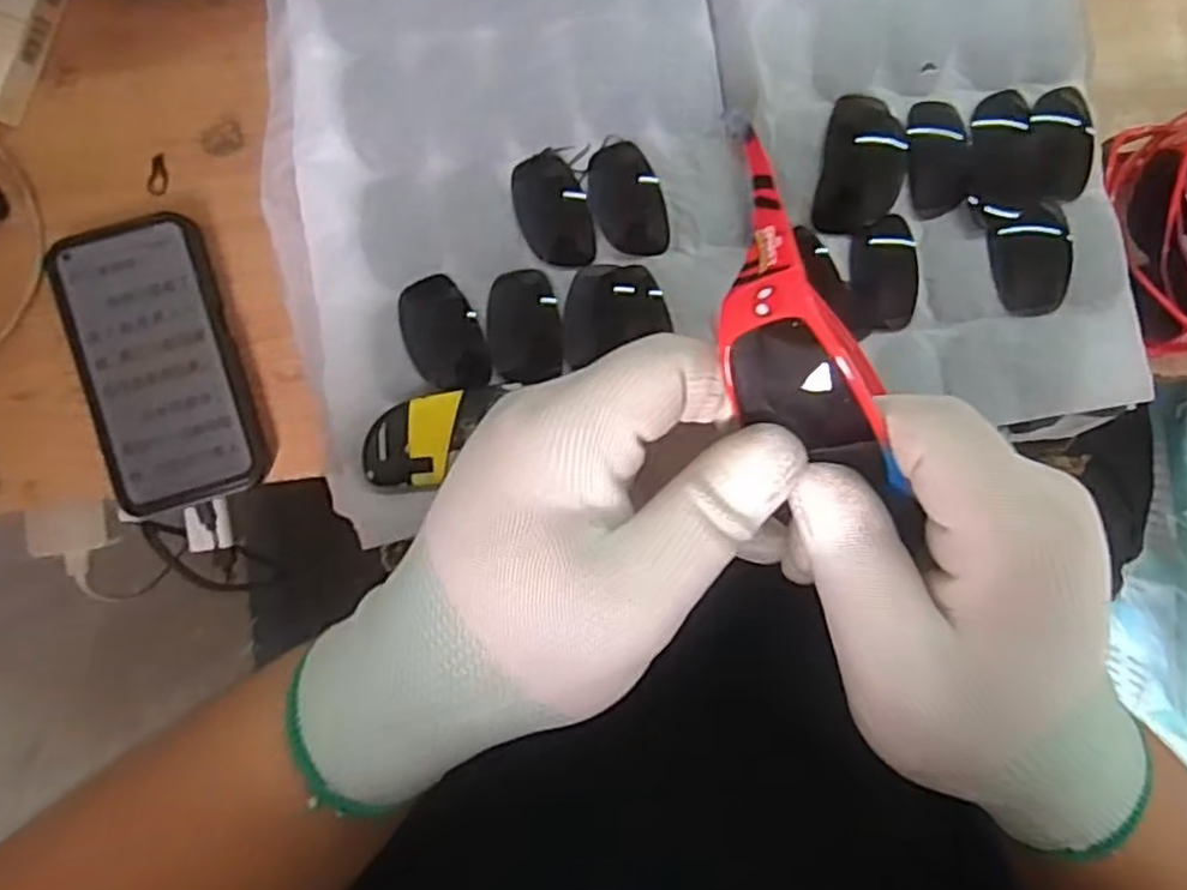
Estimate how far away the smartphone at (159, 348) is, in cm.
46.5
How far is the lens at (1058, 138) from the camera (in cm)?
40.7
